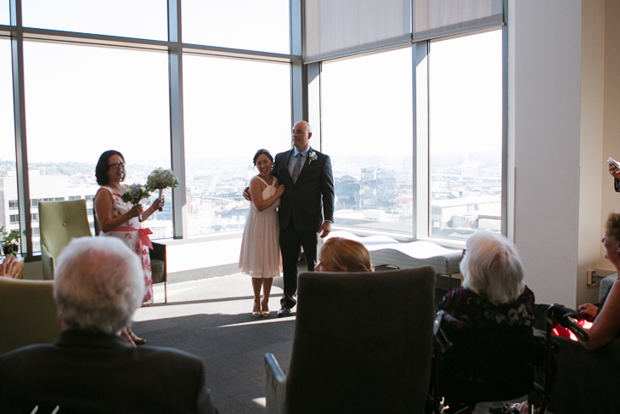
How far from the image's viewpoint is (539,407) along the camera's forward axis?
2494mm

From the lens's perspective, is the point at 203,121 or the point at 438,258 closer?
the point at 438,258

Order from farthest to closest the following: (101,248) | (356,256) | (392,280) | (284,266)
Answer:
(284,266)
(356,256)
(392,280)
(101,248)

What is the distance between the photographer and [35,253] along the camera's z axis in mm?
5616

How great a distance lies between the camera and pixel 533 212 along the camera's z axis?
4.92 m

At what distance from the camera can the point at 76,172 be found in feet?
19.5

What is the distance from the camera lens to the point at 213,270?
6.72m

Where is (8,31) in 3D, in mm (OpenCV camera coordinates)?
(-3064, -1776, 5362)

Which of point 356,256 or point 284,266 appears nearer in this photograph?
point 356,256

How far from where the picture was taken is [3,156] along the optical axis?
5455mm

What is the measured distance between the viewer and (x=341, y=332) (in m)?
1.78

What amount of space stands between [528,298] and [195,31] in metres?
5.51

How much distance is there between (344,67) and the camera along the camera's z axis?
702cm

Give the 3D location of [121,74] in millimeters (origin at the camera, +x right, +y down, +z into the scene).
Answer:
(-2195, -1539, 6197)

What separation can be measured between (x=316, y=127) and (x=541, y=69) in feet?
10.6

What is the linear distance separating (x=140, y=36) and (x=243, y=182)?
86.6 inches

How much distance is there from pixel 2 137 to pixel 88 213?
45.8 inches

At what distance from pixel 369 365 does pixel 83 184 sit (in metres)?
5.07

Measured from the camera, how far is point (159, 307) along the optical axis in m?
5.40

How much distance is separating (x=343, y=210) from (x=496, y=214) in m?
2.23

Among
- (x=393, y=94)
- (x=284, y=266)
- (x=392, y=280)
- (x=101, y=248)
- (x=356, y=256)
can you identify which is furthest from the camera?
(x=393, y=94)

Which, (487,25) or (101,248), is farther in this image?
(487,25)

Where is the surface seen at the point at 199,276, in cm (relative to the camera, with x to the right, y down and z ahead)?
(-136, 85, 658)
